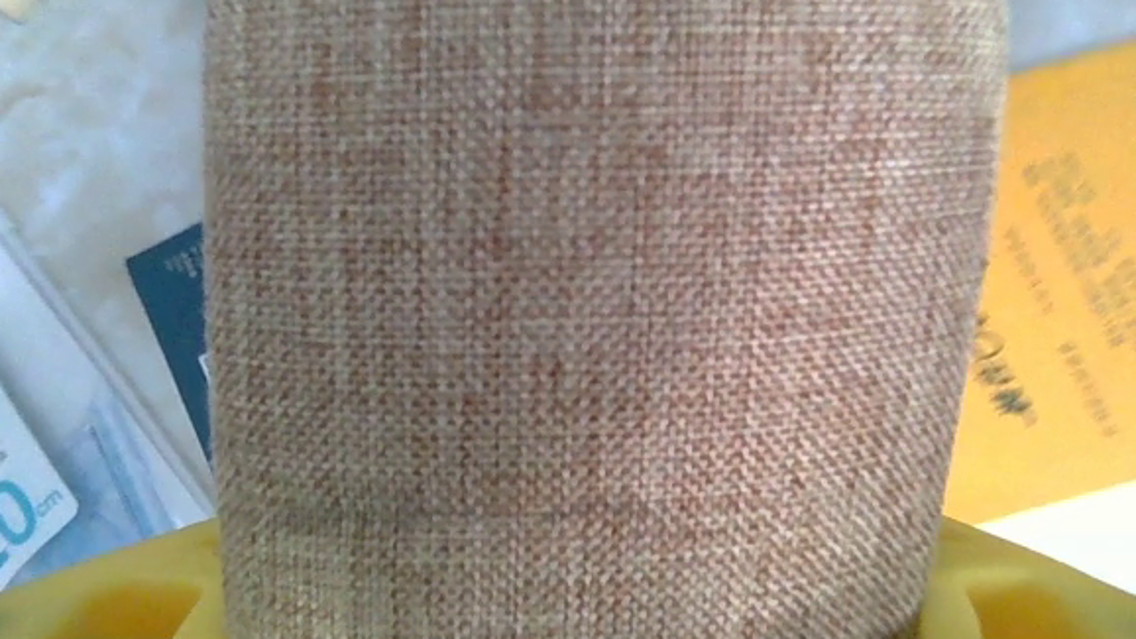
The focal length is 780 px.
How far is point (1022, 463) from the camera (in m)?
0.238
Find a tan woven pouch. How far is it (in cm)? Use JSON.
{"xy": [606, 83], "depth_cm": 5.3}
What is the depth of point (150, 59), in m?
0.337
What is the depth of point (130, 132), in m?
0.327
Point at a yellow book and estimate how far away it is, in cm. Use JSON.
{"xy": [1081, 402], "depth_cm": 24.1}
